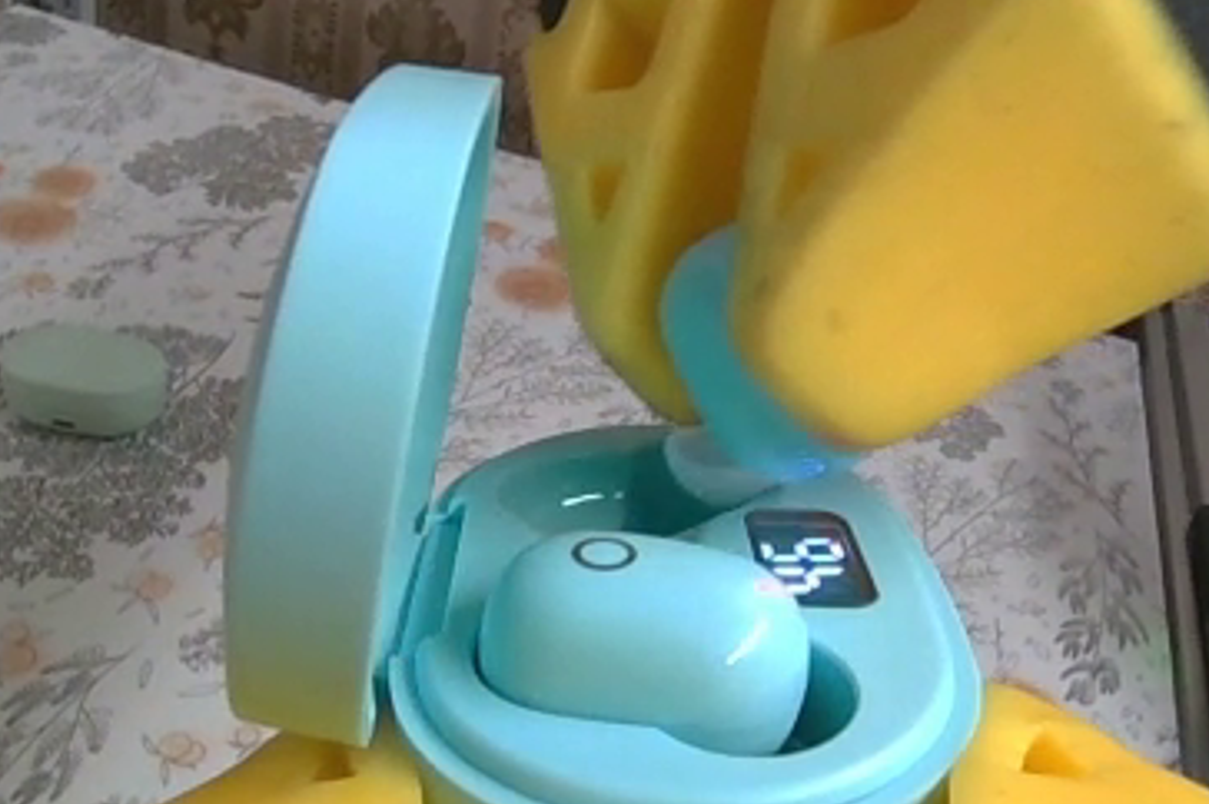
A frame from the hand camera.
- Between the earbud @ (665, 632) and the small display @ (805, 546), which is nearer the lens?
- The closer one is the earbud.
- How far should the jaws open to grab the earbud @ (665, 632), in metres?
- It measures about 0.012 m.
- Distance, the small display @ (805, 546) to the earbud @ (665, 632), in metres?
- Straight line: 0.024 m.
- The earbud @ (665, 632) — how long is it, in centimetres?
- Maybe 2.0 cm.
